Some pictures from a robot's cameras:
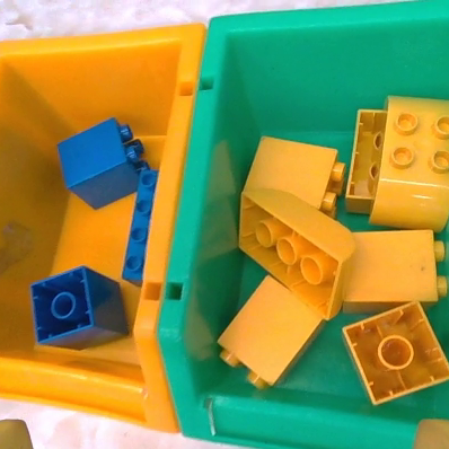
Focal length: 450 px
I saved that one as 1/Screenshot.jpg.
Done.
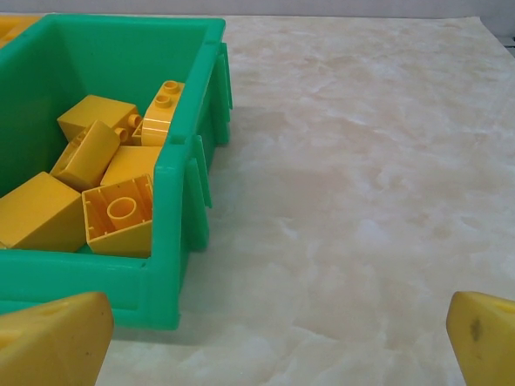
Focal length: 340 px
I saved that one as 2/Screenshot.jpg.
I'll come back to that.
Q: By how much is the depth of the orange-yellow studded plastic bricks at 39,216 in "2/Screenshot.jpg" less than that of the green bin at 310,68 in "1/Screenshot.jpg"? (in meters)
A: 0.035 m
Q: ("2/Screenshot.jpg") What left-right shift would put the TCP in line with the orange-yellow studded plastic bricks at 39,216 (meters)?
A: left: 0.116 m
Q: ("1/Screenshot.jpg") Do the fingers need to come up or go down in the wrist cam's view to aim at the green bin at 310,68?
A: up
